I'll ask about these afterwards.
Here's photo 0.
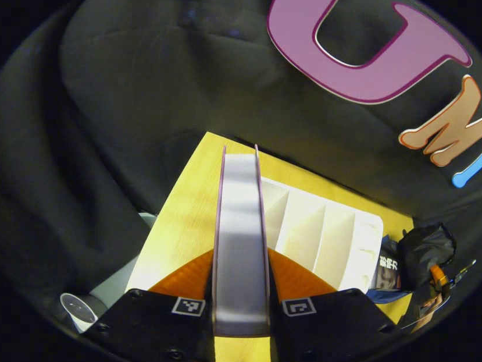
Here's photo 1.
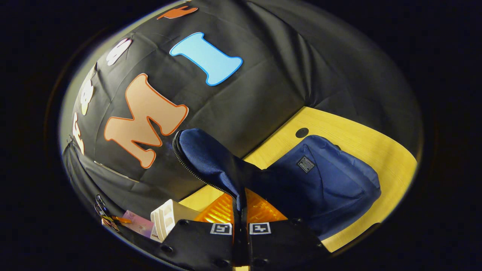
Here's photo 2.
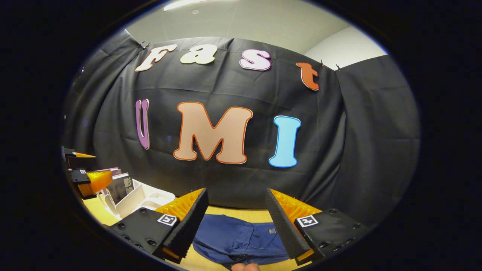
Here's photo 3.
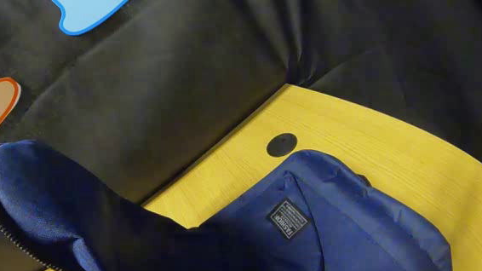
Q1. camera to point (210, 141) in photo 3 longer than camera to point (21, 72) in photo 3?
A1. Yes

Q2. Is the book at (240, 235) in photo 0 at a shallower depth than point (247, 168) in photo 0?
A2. Yes

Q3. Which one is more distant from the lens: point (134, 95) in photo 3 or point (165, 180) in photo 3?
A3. Point (165, 180) in photo 3 is the farther one.

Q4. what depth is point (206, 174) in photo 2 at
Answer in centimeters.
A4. About 57.1 cm.

